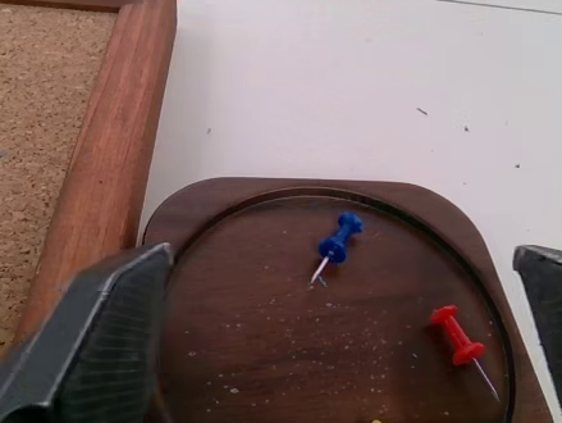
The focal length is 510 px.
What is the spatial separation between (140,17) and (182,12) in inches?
1.29

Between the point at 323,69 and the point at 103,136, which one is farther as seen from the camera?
the point at 323,69

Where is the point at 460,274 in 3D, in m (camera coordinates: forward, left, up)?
(0.139, -0.049, -0.017)

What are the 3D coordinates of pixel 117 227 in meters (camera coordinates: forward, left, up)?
(0.123, 0.041, -0.004)

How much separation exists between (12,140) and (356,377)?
0.371 feet

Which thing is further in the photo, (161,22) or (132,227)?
(161,22)

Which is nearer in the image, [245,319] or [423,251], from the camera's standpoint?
[245,319]

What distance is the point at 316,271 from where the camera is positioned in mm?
130

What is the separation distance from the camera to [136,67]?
0.542ft

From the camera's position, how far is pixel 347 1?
0.243 metres

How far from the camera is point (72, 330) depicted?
0.061 meters

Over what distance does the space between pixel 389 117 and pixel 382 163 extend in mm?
27

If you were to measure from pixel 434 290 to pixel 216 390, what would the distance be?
6.3 cm

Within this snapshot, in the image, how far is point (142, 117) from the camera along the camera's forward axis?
0.150 m

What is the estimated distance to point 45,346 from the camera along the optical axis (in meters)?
0.059

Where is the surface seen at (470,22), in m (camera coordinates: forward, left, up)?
(0.251, -0.092, 0.092)

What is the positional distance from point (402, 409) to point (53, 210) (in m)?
0.098

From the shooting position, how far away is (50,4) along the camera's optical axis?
184 millimetres

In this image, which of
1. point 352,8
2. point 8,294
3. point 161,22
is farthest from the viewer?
point 352,8

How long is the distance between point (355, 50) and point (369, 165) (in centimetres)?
6.9

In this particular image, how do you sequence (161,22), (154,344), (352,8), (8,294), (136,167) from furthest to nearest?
(352,8) > (161,22) > (136,167) > (8,294) > (154,344)

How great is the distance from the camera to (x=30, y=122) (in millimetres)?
145

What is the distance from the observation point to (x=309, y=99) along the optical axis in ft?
0.630
